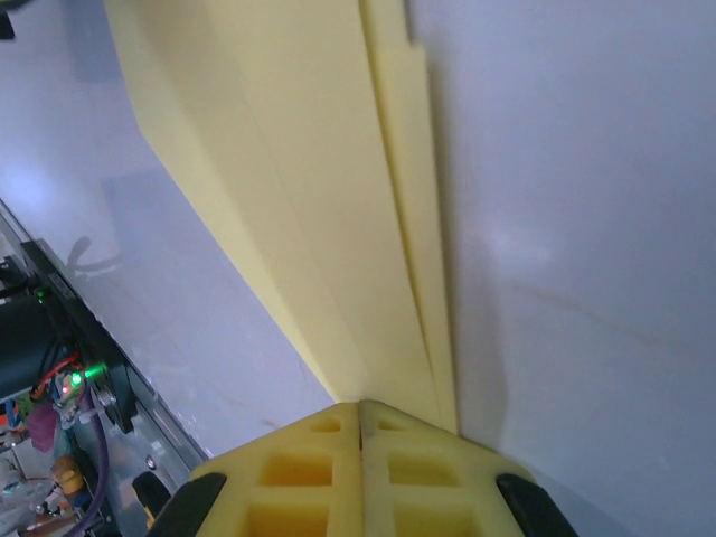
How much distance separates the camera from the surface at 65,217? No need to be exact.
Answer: ~25cm
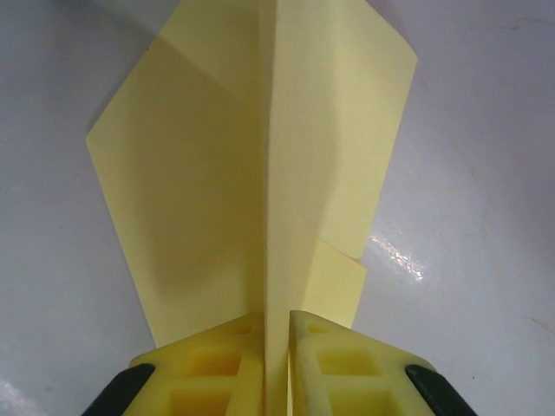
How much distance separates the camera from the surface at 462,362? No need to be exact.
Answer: ~12cm
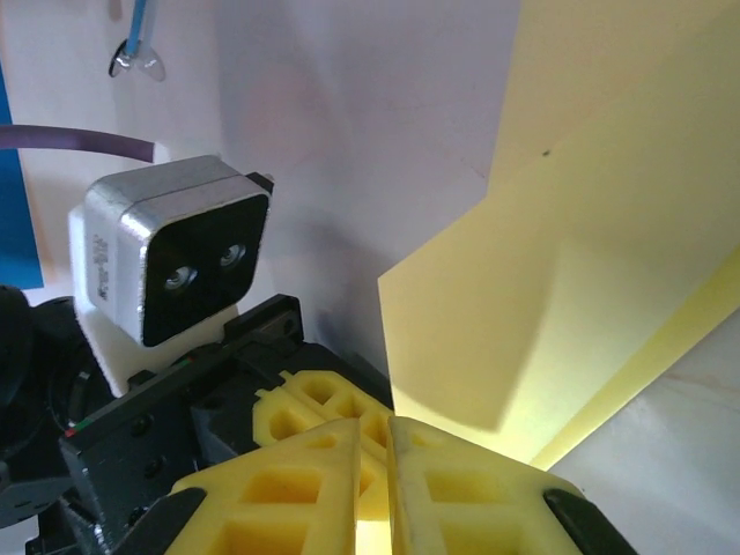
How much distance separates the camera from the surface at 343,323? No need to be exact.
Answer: ~19cm
